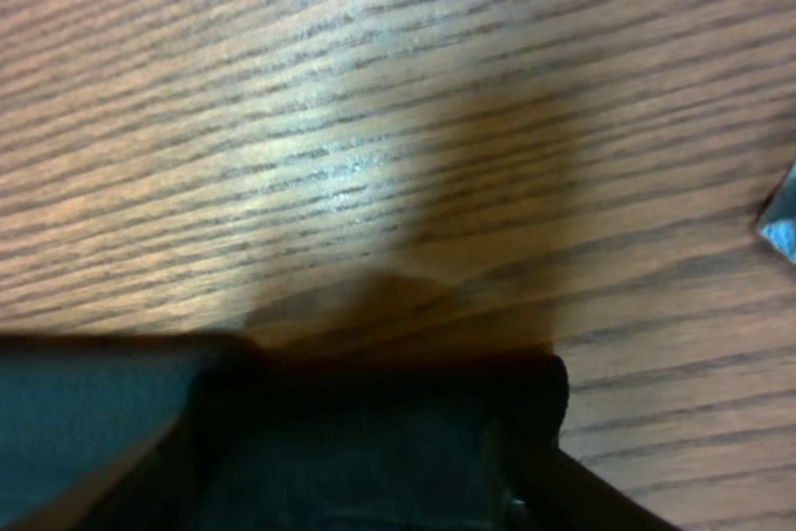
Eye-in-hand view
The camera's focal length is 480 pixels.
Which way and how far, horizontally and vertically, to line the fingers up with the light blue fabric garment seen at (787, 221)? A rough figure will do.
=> 8 centimeters to the right and 4 centimeters up should do it.
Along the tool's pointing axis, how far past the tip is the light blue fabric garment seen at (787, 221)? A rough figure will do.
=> Roughly 1 centimeter.
